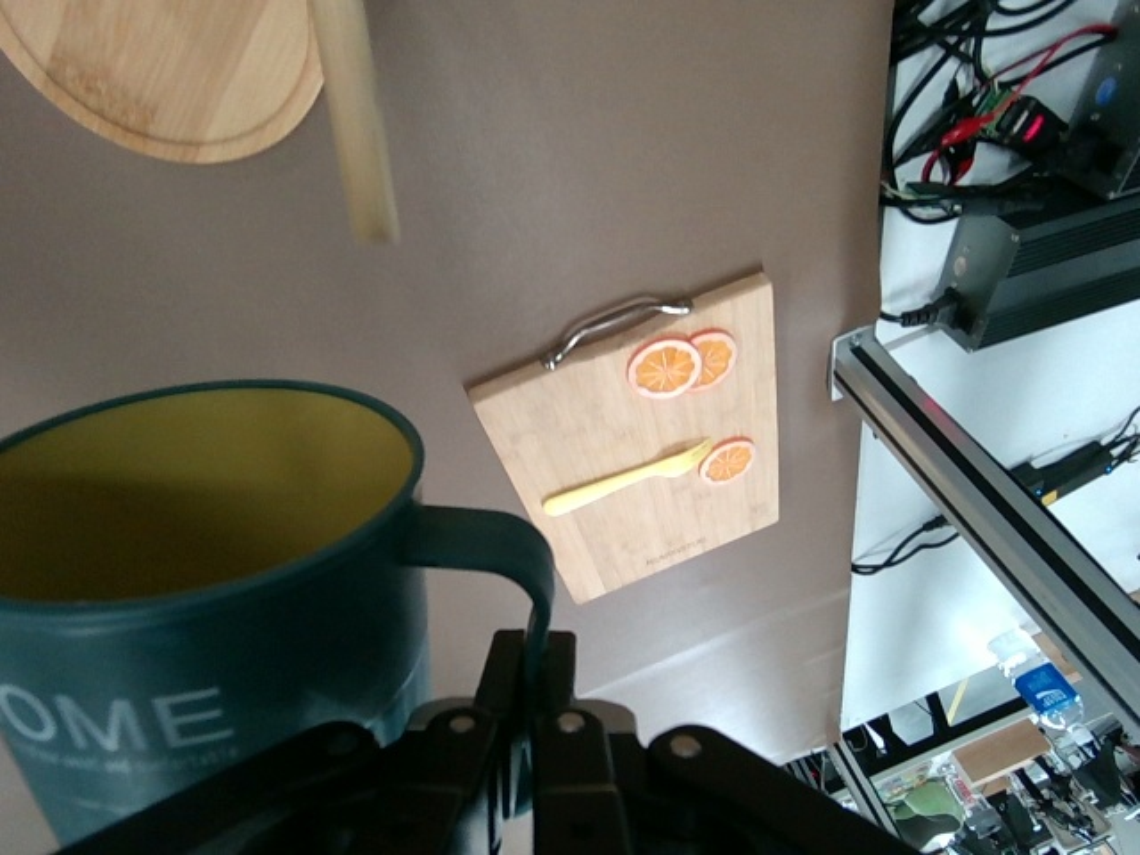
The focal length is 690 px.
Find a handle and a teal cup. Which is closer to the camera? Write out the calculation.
Handle: at (631, 312), depth ~ 49.6 cm
Teal cup: at (219, 547), depth ~ 16.8 cm
Compare the depths: 16.8 < 49.6
Answer: teal cup
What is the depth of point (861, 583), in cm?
97.5
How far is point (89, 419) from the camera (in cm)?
14.9
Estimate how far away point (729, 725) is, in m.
1.24
